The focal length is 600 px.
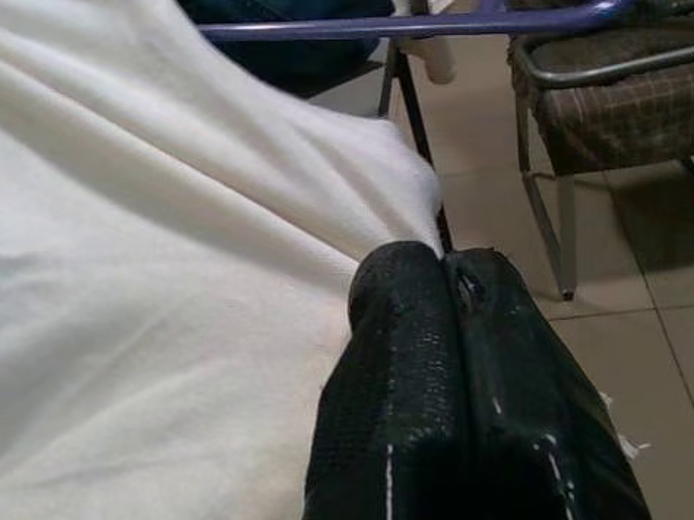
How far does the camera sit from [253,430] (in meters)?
0.096

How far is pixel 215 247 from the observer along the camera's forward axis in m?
0.121

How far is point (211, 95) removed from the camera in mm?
130

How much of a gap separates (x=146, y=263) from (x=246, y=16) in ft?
0.955

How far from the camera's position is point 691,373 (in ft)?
3.059

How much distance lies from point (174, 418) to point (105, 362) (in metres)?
0.020

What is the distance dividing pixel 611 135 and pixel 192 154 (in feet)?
2.956

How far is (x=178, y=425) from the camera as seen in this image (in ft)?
0.329

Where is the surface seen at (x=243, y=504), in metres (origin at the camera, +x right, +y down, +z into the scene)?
(-0.015, 0.036, 0.090)

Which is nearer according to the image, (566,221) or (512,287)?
(512,287)

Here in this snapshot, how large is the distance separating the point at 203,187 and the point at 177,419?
0.151 ft

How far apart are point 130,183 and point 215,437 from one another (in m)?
0.062

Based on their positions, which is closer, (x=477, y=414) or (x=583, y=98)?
(x=477, y=414)

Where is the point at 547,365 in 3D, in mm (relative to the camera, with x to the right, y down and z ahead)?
(22, 12, 65)

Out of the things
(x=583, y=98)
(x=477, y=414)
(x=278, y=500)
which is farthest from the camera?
(x=583, y=98)

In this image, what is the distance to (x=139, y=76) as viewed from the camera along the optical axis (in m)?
0.140

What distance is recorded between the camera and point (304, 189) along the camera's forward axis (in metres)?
0.114

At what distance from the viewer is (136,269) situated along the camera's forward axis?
121 millimetres

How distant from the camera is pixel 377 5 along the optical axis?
0.408m

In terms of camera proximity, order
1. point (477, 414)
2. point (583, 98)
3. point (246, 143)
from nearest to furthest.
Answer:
point (477, 414), point (246, 143), point (583, 98)

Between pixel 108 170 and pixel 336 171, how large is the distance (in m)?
0.054

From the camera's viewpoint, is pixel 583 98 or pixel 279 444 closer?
pixel 279 444

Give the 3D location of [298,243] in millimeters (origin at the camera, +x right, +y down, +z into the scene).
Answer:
(-9, -3, 113)
